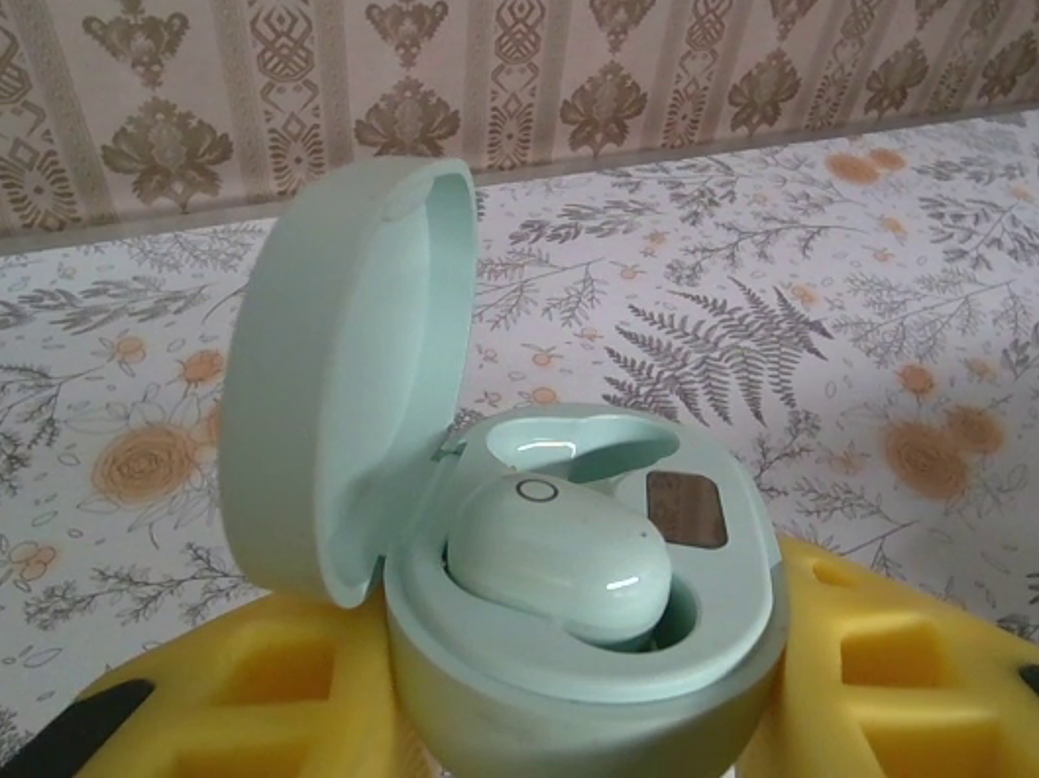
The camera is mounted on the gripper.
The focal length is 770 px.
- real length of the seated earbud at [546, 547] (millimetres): 22
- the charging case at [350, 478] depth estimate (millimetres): 83
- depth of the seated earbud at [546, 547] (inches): 2.9
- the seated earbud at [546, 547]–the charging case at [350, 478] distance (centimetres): 2.4
